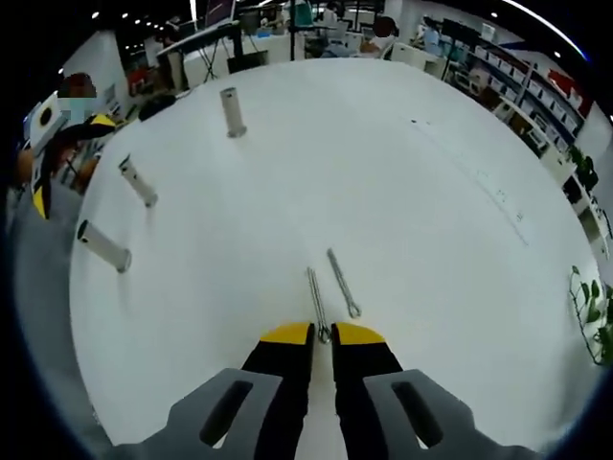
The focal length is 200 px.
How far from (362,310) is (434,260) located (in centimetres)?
7.5

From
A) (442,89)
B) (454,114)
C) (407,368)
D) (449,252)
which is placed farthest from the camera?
(442,89)

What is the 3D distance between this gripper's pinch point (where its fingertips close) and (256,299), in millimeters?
48

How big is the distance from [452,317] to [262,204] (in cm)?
18.2

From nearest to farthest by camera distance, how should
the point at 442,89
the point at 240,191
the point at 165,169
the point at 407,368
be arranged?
the point at 407,368, the point at 240,191, the point at 165,169, the point at 442,89

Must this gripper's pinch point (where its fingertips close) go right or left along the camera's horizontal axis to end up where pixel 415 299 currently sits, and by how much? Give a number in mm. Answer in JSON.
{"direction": "right", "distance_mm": 68}

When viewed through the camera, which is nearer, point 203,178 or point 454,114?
point 203,178

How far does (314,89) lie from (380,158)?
0.23 meters

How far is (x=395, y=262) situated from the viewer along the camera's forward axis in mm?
145

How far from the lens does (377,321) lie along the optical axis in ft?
0.40

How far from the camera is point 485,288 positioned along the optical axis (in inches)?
5.22

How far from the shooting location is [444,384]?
9.6 cm

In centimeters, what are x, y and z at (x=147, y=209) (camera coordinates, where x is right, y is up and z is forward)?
(-18.3, 2.7, 16.3)

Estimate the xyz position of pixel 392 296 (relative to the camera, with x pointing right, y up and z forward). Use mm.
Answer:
(53, -44, 132)

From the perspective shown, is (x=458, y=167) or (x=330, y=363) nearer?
(x=330, y=363)

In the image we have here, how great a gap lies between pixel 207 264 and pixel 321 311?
3.61 inches

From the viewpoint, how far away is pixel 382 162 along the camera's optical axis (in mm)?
203

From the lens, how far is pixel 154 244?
0.471ft

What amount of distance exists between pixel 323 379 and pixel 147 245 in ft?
0.61

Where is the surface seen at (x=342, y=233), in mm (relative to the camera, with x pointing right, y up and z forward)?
(20, 1, 157)

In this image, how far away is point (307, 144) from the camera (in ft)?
0.70

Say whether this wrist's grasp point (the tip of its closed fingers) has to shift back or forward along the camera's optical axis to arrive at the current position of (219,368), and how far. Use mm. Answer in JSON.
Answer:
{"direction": "back", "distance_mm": 24}

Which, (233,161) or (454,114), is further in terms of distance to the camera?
(454,114)

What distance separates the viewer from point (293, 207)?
16.7 centimetres

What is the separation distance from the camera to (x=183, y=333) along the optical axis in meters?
0.11

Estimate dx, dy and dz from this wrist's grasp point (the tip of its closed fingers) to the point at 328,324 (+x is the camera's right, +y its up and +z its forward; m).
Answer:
(0.003, 0.004, -0.003)

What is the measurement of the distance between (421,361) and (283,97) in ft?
1.29
